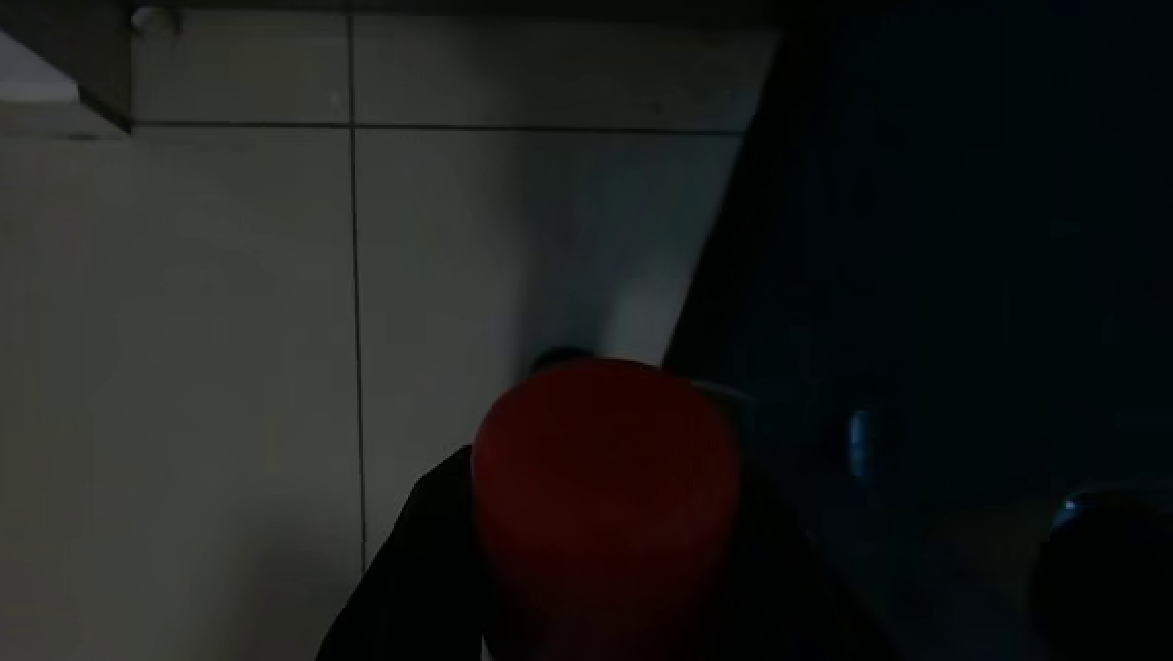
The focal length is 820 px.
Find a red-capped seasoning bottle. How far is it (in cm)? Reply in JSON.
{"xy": [603, 464], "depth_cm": 7.1}
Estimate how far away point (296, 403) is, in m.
0.646
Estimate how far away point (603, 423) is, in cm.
7.5
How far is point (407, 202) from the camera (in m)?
0.635
